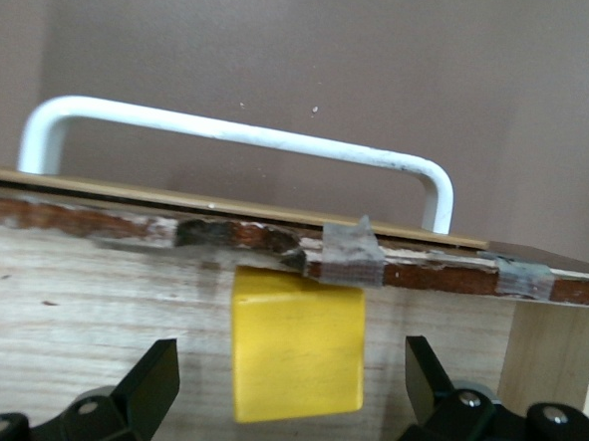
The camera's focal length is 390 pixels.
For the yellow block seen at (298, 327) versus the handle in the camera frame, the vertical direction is down.
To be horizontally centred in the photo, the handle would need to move right.
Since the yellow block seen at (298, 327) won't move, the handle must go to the right in the image to meet it.
